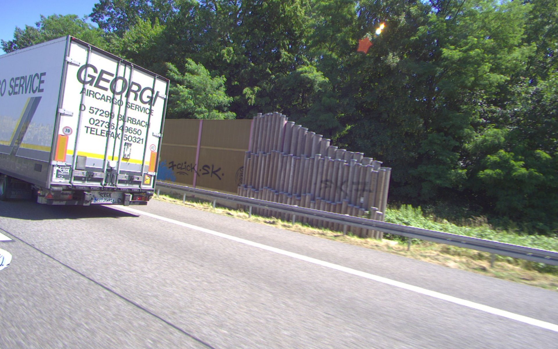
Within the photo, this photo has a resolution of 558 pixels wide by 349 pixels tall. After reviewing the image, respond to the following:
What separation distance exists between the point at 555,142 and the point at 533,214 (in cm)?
529

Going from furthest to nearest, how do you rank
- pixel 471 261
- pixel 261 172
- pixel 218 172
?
pixel 218 172, pixel 261 172, pixel 471 261

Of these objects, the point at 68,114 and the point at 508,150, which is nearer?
the point at 68,114

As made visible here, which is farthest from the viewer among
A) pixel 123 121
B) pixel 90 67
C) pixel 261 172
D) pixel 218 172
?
pixel 218 172

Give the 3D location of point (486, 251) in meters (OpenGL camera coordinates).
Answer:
(5.26, -1.68, -7.30)

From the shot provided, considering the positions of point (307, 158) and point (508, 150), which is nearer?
point (307, 158)

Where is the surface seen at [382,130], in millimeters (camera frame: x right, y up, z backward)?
(8074, 3981, -22773)

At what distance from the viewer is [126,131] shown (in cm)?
654

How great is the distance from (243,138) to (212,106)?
7.82 m

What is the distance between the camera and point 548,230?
698 inches

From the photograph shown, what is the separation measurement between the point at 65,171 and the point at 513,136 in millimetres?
25942

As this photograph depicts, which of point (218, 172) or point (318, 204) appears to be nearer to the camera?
point (318, 204)

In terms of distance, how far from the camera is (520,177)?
18.4 metres

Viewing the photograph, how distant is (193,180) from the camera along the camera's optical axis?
17749 mm

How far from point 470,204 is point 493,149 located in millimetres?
4445

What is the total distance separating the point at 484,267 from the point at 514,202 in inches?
608

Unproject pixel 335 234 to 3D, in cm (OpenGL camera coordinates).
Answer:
(187, -171, -976)

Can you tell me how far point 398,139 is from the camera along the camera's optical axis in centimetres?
2236

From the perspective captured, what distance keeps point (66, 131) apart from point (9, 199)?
4.45 metres

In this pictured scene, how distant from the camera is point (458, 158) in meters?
23.5

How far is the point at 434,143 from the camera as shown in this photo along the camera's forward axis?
70.8 ft

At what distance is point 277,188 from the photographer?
46.1 ft

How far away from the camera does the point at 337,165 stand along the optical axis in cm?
1256
